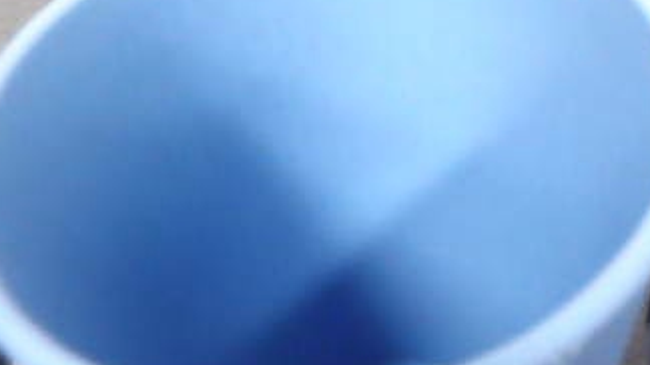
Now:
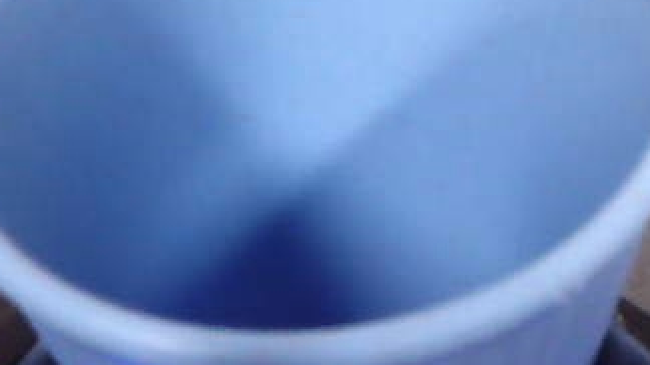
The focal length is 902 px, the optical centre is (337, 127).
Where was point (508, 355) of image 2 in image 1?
on the gripper
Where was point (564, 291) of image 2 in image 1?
on the gripper
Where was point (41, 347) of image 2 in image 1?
on the gripper
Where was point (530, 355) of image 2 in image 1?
on the gripper
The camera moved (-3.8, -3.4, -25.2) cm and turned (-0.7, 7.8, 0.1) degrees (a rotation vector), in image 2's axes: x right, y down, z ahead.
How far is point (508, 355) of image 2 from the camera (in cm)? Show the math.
In image 1: it moves with the camera, so can't triangulate
Depth ≈ 6.9 cm
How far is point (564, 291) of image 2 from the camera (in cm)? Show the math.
In image 1: it moves with the camera, so can't triangulate
Depth ≈ 6.6 cm
